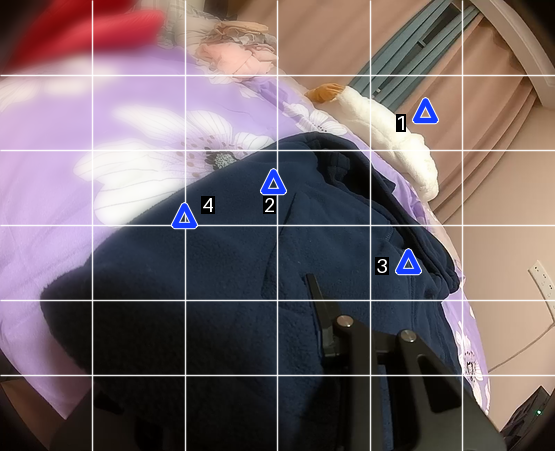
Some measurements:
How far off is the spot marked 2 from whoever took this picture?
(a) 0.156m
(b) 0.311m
a
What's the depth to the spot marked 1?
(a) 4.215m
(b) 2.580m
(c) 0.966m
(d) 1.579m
c
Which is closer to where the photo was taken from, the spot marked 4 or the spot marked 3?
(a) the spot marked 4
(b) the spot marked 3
a
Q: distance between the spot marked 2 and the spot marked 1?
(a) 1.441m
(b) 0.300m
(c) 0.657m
a
